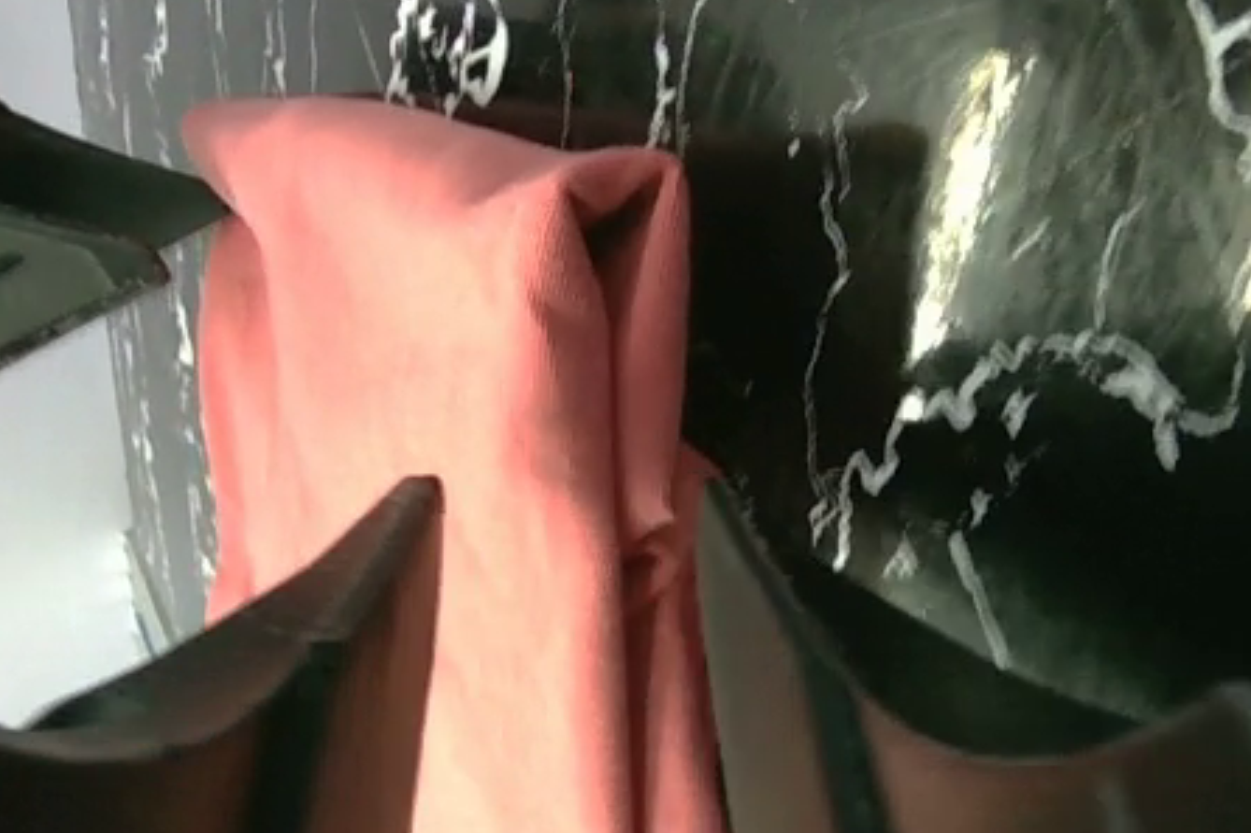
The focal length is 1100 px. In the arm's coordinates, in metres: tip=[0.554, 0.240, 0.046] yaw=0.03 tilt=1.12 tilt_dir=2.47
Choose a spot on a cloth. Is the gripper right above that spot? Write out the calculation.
Cloth: at (441, 298)
Spot straight below the gripper: (593, 488)
Gap right in the picture ≈ -0.040 m
Gap up in the picture ≈ 0.020 m
Picture right, in the arm's axes = (cos(yaw), sin(yaw)) = (cos(0.03), sin(0.03)) = (1.000, 0.030)
Picture up, in the arm's axes = (-sin(yaw), cos(yaw)) = (-0.030, 1.000)
Move = gap right × picture right + gap up × picture up = -0.040 × (1.000, 0.030) + 0.020 × (-0.030, 1.000) = (-0.041, 0.019) m
Target = tip + move = (0.554, 0.240) + (-0.041, 0.019) = (0.513, 0.259) m
Length of the move = √((-0.041)² + 0.019²) = 0.045 m
Lined up (within 0.02 m)? 0.045 ≥ 0.02, so no
